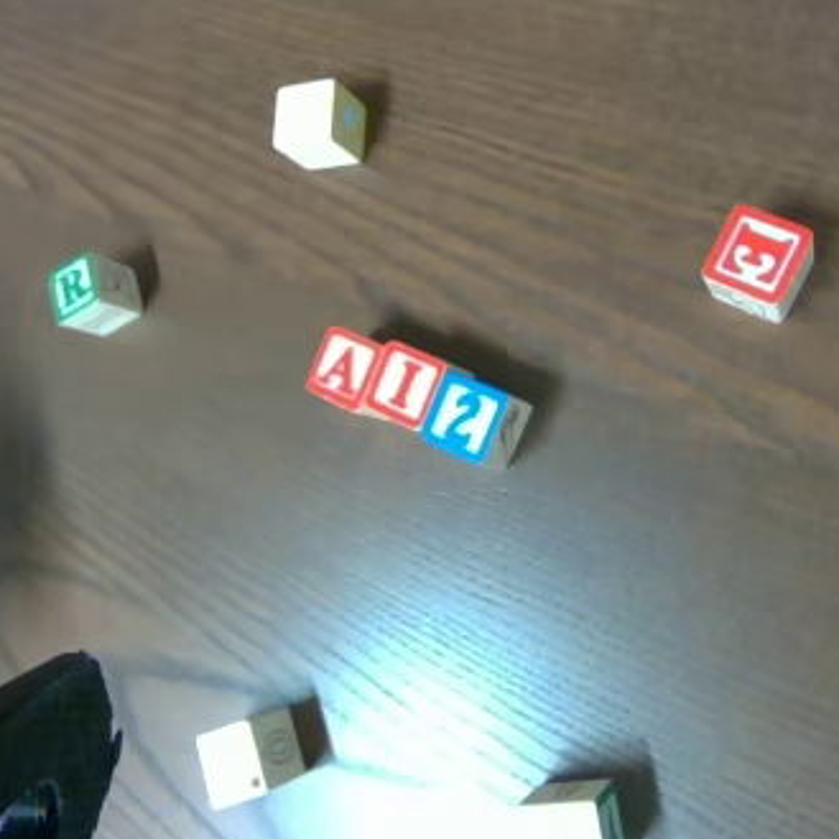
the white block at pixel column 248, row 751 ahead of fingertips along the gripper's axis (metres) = 0.184
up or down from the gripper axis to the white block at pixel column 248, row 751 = down
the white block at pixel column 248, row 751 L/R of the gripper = left
